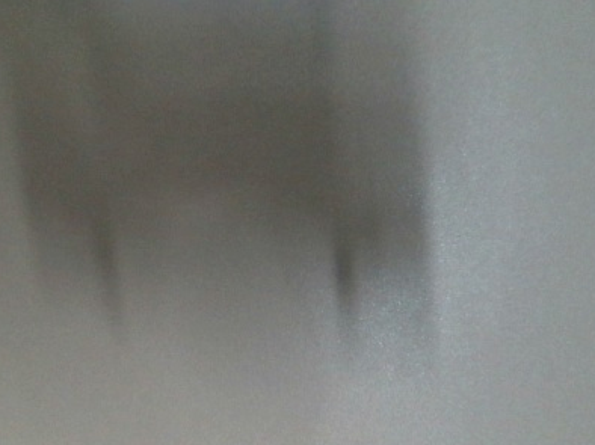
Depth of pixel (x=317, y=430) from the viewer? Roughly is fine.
Depth: 0.23 metres.
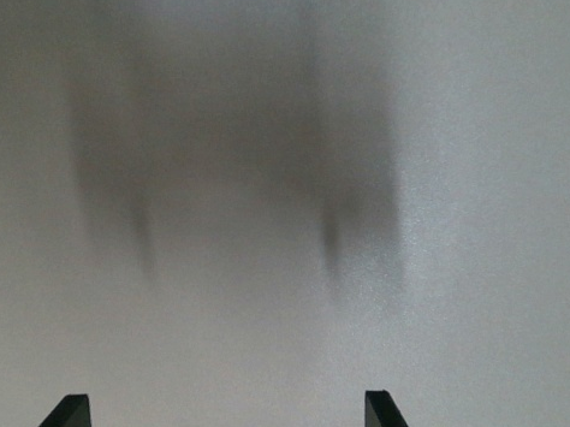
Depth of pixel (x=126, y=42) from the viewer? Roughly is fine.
Depth: 0.22 metres.
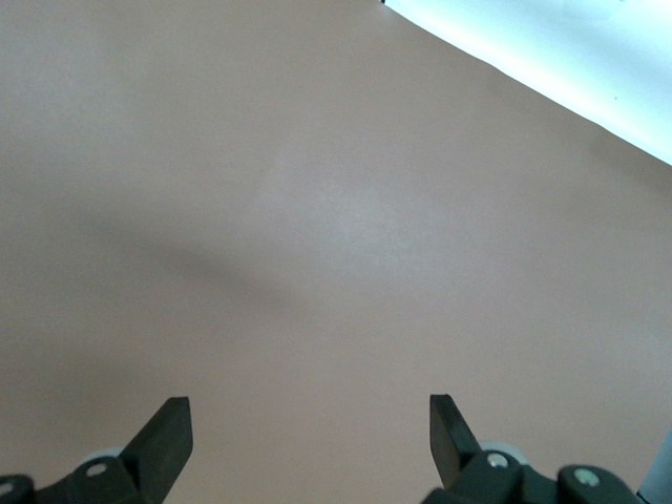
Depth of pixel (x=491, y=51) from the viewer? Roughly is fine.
Depth: 0.58 metres.
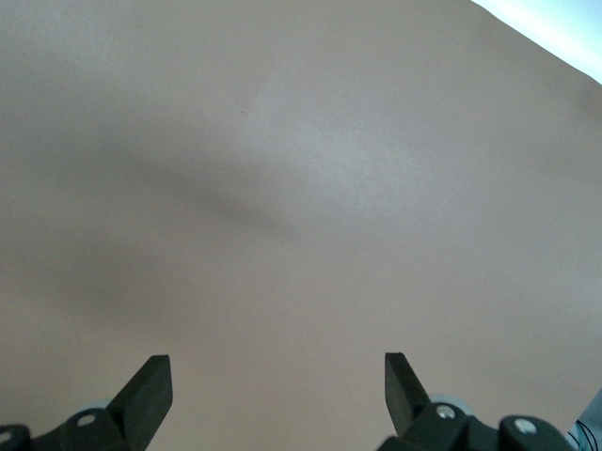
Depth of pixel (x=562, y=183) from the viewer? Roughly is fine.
Depth: 0.55 metres.
